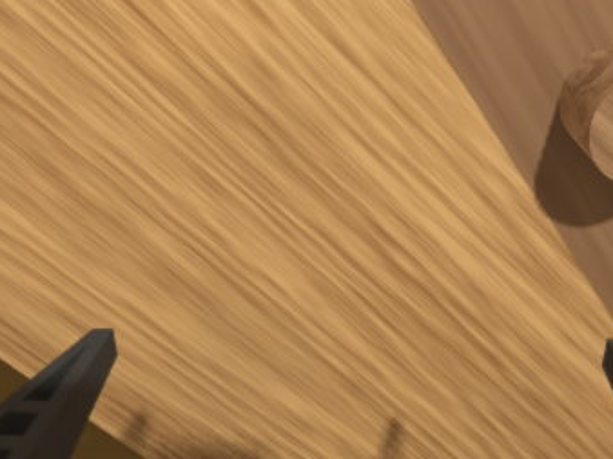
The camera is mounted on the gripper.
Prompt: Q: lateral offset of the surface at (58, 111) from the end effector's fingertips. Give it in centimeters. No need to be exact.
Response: 10 cm left to line up with the surface at (58, 111).

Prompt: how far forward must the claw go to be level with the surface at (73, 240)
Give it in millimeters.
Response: Something like 121 mm.

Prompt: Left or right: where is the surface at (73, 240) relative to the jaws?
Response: It's left for the surface at (73, 240).

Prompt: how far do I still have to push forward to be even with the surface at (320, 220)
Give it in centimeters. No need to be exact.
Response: Still 12 cm.

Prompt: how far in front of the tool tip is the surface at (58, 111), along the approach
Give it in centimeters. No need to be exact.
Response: 12 cm along the approach axis.

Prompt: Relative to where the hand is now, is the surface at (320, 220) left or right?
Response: The answer is left.

